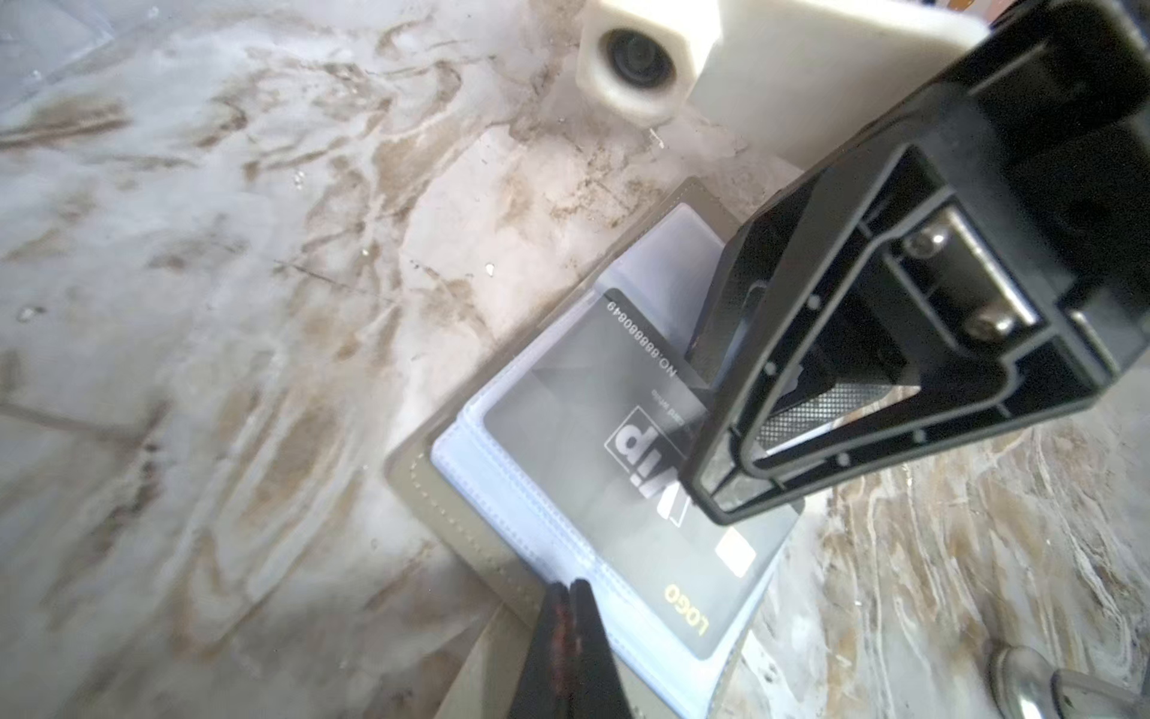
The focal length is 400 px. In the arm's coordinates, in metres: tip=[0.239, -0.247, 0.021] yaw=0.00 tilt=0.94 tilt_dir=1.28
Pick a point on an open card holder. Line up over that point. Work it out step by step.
Open card holder: at (422, 491)
Spot straight below the gripper: (553, 599)
Error right in the picture ≈ -0.035 m
Error up in the picture ≈ 0.023 m
Picture right, in the arm's axes = (cos(yaw), sin(yaw)) = (cos(0.00), sin(0.00)) = (1.000, 0.000)
Picture up, in the arm's axes = (-sin(yaw), cos(yaw)) = (0.000, 1.000)
Move = error right * picture right + error up * picture up = -0.035 * (1.000, 0.000) + 0.023 * (0.000, 1.000) = (-0.035, 0.023) m
Goal = tip + move = (0.239, -0.247) + (-0.035, 0.023) = (0.204, -0.224) m
Length of the move = sqrt((-0.035)^2 + 0.023^2) = 0.042 m
Already lined up (within 0.02 m)? 0.042 >= 0.02, so no
